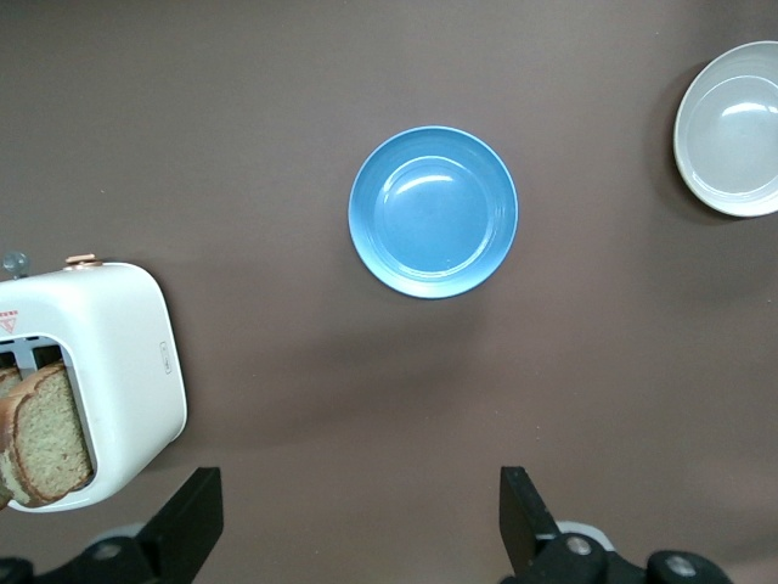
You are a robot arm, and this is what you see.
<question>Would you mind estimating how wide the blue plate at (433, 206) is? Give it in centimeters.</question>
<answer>20 cm</answer>
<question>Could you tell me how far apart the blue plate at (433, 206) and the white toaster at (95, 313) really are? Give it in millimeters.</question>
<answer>374 mm</answer>
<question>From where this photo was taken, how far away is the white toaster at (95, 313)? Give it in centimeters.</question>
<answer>44 cm</answer>
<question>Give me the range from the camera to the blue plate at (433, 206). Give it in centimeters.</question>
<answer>57 cm</answer>
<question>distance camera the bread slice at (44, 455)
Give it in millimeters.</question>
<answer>392 mm</answer>
